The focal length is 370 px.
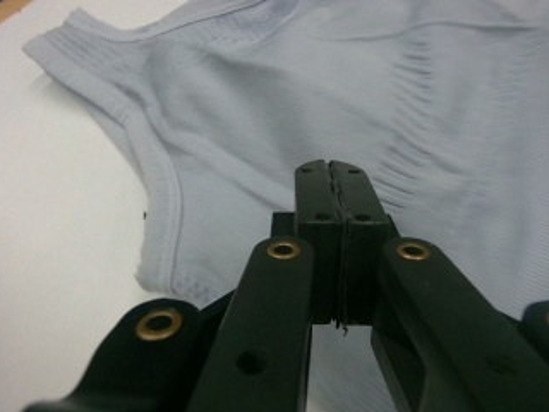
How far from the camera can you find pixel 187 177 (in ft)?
0.509

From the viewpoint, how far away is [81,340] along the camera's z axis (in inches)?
5.84

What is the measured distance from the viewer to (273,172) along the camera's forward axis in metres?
0.141

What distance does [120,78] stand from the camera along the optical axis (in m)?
0.209

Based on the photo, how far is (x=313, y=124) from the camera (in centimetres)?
13.9

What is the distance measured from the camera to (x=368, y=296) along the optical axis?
0.276ft

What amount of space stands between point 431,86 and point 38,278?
184 millimetres

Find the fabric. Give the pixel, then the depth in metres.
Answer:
(486,129), 0.135 metres

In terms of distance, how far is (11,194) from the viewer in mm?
202

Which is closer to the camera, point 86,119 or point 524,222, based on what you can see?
point 524,222

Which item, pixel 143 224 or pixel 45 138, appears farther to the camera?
pixel 45 138

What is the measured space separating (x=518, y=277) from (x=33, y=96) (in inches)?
11.10

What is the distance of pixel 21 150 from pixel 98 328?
0.130 m

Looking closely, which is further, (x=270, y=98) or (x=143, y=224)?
(x=143, y=224)

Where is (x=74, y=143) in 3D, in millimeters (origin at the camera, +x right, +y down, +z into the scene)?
(-110, -35, 213)

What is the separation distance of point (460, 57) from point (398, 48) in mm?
25

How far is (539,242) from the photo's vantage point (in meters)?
0.120

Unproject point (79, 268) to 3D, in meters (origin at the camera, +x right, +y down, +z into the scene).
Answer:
(-0.084, 0.027, 0.167)
